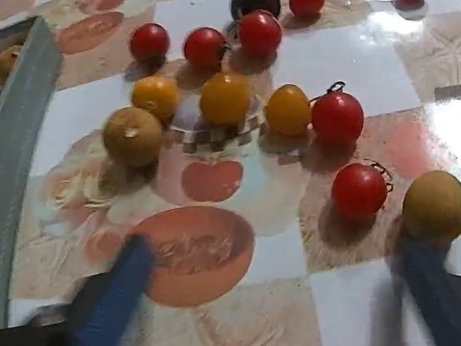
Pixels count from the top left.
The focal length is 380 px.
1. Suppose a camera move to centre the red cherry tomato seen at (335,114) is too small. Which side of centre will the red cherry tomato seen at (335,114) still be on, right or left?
right
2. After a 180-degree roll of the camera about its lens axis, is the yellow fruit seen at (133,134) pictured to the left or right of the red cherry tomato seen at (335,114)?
right
